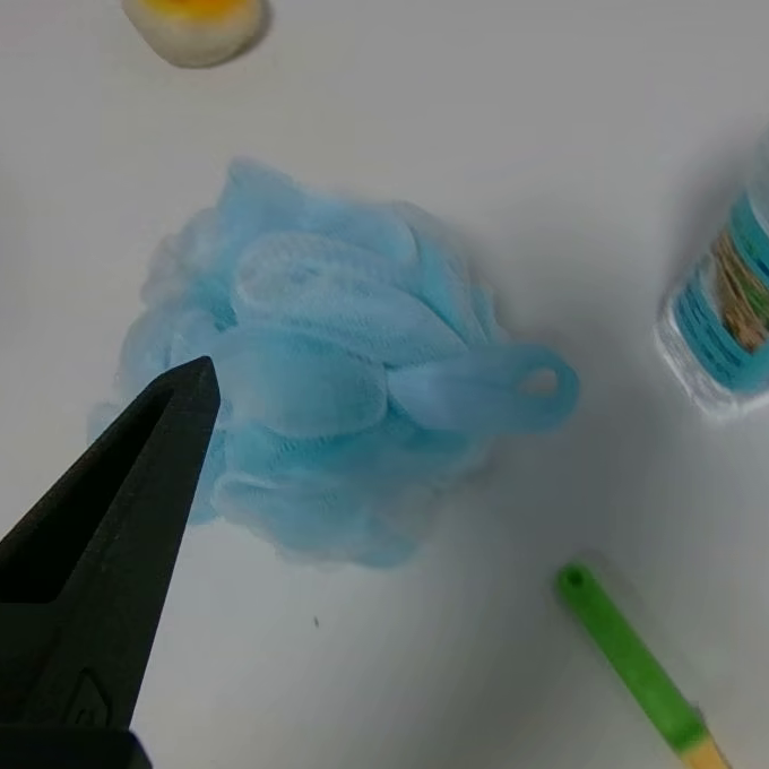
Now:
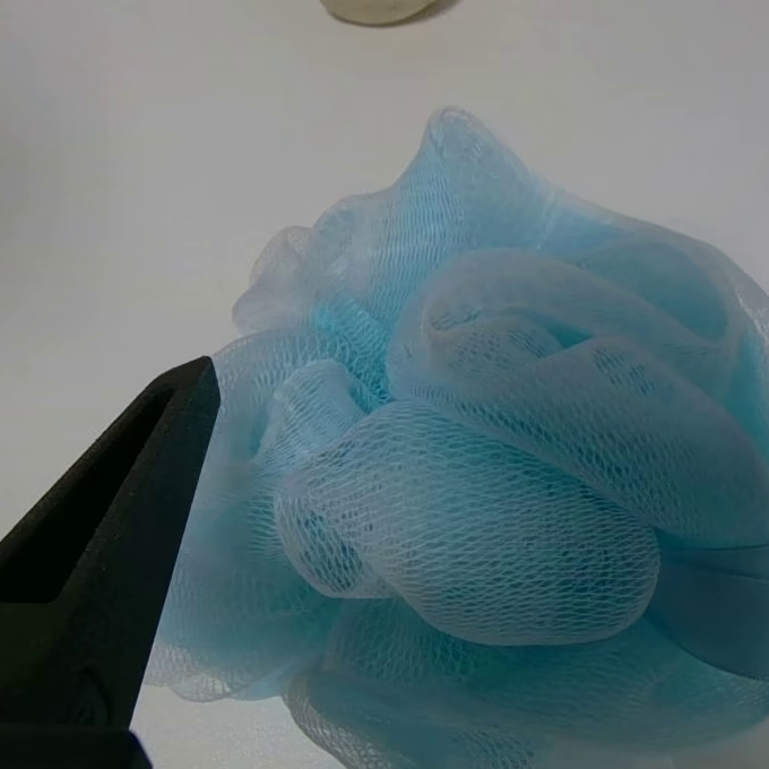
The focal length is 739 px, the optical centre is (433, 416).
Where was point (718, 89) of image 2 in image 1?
[470, 69]
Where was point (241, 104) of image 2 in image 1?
[104, 142]
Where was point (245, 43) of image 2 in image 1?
[97, 91]
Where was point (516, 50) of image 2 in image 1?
[311, 62]
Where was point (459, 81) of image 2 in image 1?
[270, 95]
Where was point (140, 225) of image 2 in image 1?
[46, 250]
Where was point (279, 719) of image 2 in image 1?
[215, 562]
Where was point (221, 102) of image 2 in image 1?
[87, 143]
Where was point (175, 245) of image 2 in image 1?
[76, 260]
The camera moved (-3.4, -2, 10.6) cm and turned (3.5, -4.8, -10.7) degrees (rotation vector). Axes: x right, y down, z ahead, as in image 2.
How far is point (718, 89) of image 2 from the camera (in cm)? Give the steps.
Same point in image 1: (470, 69)
Lens distortion: small
Corrected for the turn = (470, 69) rotated by (-3.5, 4.8, 10.7) degrees = (589, 137)
Disparity in x = 589 - 718 = -129 px
Pixels from centre = 589 - 433 = 156 px
Depth = (focal length * move right - pixels from centre * move ahead) / disparity = (739 * (-3.4) - 156 * 10.6) / (-129) = (-2512.6 - 1653.6) / (-129) = -4166.2 / (-129) = 32.3 cm
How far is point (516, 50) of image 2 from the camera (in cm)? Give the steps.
Same point in image 1: (311, 62)
Lens distortion: small
Corrected for the turn = (311, 62) rotated by (-3.5, 4.8, 10.7) degrees = (437, 108)
Disparity in x = 437 - 516 = -79 px
Pixels from centre = 437 - 433 = 4 px
Depth = (focal length * move right - pixels from centre * move ahead) / disparity = (739 * (-3.4) - 4 * 10.6) / (-79) = (-2512.6 - 42.4) / (-79) = -2555 / (-79) = 32.3 cm
